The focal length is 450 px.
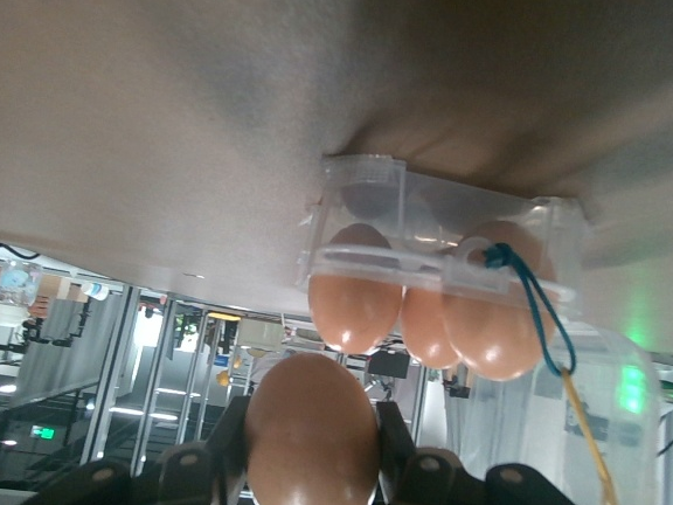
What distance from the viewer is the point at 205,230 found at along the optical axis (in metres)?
0.31

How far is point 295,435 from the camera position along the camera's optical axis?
127 mm

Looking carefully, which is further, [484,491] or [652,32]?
[484,491]

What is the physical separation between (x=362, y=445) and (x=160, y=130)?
0.394ft

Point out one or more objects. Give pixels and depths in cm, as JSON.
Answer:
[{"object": "box", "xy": [365, 175], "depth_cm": 14.7}, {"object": "egg", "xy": [312, 467], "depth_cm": 12.4}]

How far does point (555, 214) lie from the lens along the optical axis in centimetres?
15.2

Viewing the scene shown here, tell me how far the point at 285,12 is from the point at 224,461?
0.11 metres

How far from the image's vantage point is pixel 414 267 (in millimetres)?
142

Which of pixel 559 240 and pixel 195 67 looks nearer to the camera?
pixel 195 67

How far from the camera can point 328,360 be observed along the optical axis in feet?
0.49

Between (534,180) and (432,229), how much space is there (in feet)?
0.12

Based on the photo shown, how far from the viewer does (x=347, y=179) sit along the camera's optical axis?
0.15m

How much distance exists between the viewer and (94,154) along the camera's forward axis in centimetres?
19.1

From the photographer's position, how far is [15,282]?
1.12 metres

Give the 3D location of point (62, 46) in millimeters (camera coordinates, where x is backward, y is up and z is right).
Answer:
(-111, 50, -66)

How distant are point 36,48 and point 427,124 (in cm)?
10.0

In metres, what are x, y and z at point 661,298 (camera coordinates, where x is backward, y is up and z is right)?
(-0.278, -0.029, 0.206)
